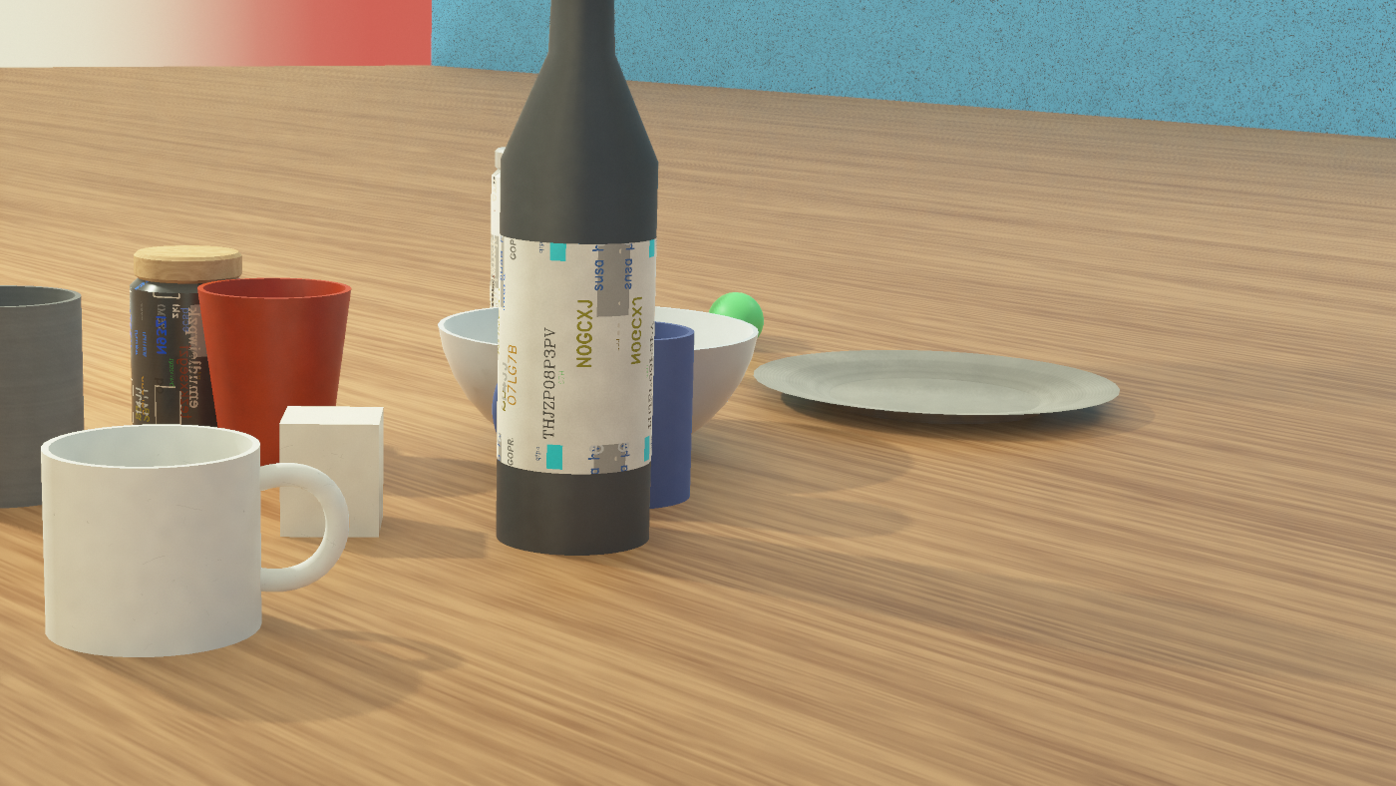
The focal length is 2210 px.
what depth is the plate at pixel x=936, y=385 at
5.0 feet
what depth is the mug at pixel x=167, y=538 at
2.9 feet
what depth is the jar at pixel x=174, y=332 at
4.1 feet
